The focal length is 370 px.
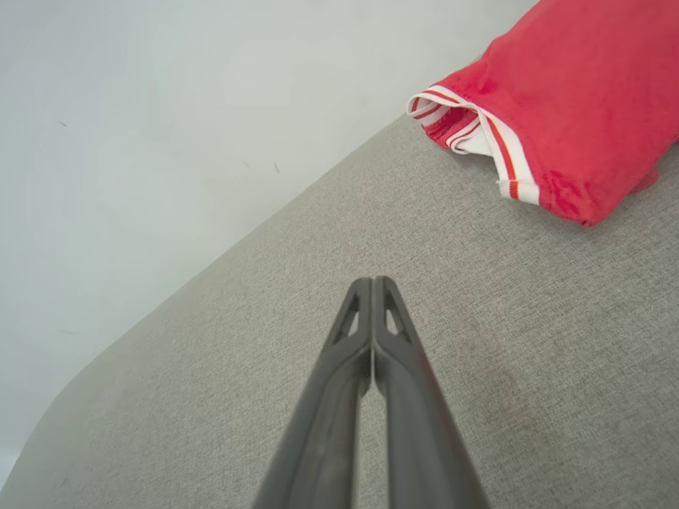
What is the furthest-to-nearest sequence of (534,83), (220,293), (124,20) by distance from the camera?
(124,20) > (220,293) > (534,83)

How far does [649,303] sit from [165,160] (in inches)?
25.73

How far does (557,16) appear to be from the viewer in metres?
0.194

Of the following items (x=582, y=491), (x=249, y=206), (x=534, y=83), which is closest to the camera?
(x=582, y=491)

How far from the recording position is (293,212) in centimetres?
42.7

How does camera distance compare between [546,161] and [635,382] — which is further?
[546,161]

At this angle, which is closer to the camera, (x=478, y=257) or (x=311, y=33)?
(x=478, y=257)

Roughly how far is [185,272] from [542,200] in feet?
2.287

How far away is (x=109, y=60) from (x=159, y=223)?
0.819 ft

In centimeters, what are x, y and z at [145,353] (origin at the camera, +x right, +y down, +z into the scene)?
(-21.2, 11.0, 42.3)

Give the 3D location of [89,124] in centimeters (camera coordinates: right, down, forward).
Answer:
(-36.5, -19.0, 58.9)

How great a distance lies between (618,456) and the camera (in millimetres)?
109

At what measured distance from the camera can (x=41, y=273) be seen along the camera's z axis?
2.372 feet

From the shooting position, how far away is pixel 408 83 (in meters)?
0.571

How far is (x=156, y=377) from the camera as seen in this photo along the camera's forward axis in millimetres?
357

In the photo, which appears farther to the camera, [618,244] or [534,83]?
[534,83]

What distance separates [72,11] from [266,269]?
44.9cm

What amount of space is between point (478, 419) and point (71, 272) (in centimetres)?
79.8

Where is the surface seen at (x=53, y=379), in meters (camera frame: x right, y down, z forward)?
(-0.642, 0.283, 0.870)

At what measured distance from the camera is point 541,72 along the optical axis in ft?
0.617

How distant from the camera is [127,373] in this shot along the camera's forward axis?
418 millimetres

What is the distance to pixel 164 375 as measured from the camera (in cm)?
35.1

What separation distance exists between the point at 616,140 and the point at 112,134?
2.146 feet
